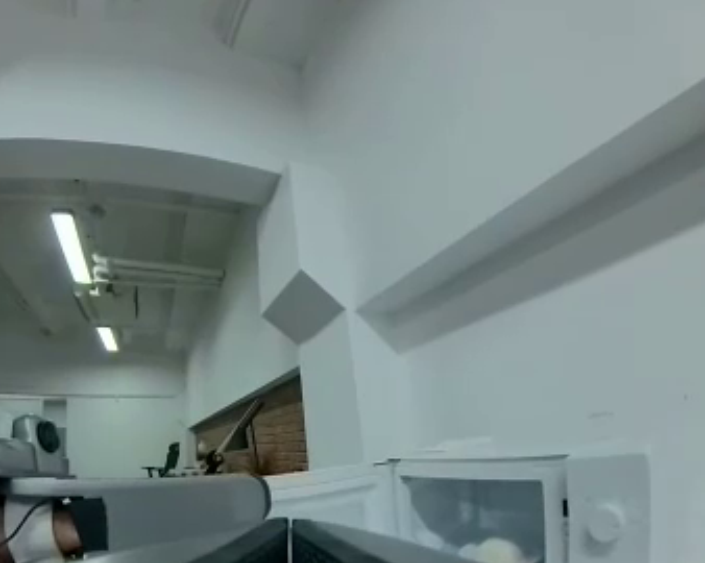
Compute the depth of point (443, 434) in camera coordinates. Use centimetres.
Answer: 86.1 centimetres
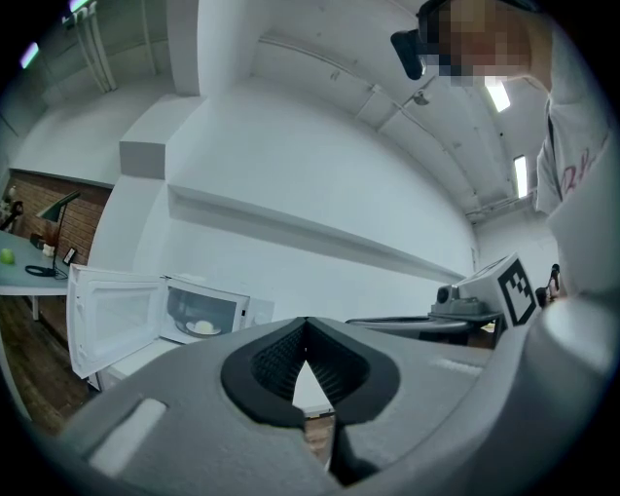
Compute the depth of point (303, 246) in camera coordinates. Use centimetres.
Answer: 102.8 centimetres
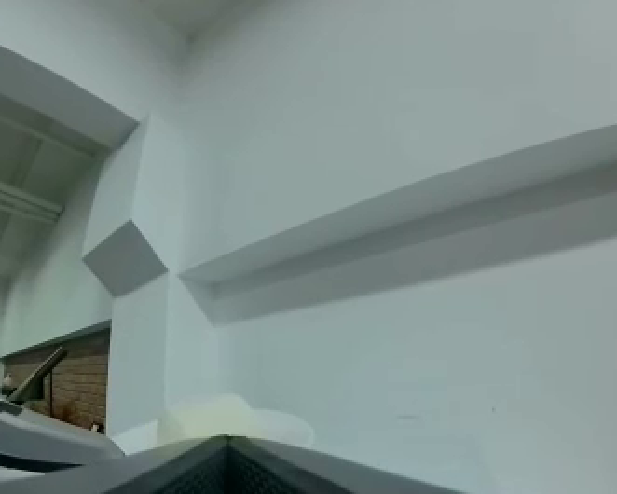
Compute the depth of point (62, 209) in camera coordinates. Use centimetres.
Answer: 223.2 centimetres
